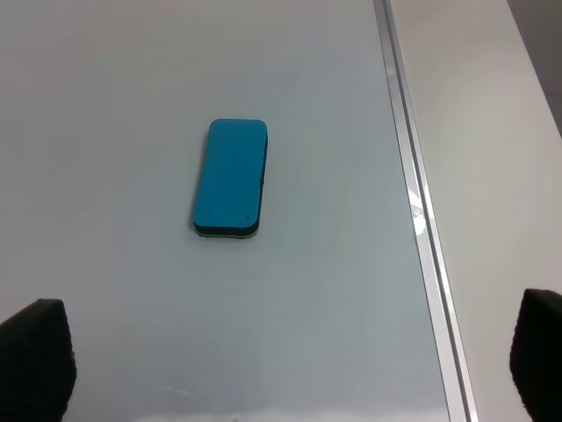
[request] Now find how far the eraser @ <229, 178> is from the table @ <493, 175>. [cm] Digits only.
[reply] 22.4
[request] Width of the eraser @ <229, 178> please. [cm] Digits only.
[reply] 5.2
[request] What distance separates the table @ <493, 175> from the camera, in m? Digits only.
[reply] 0.460
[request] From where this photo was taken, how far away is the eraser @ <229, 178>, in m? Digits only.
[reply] 0.428
